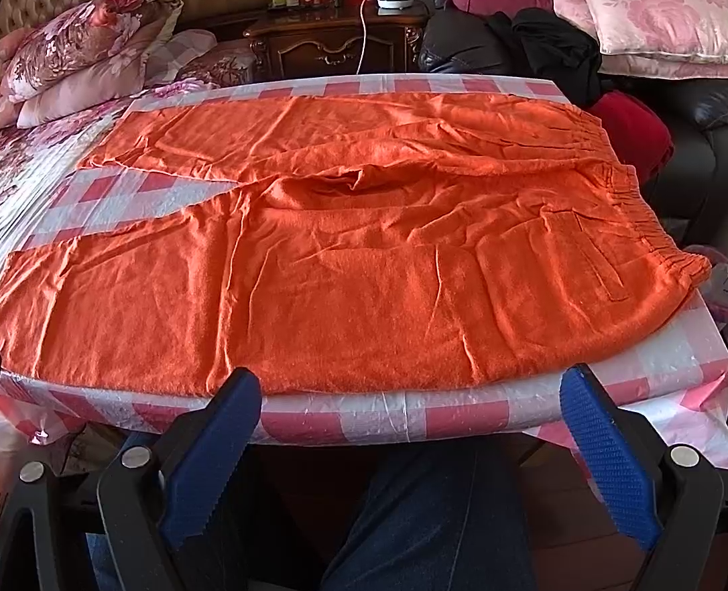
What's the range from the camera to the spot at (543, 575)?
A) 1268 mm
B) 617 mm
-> B) 617 mm
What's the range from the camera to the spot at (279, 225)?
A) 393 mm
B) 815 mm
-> A) 393 mm
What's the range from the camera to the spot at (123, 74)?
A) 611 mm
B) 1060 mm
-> B) 1060 mm
